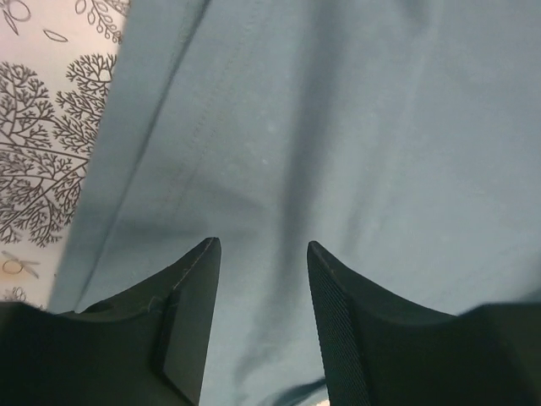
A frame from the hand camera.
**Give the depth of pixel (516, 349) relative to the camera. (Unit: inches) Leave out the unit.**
1.2

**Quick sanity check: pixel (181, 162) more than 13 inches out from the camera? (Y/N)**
N

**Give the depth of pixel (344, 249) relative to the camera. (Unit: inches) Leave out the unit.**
8.0

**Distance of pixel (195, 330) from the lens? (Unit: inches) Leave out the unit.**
4.1

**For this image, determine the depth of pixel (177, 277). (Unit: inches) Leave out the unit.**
3.8

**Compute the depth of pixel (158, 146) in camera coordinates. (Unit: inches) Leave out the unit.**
5.3

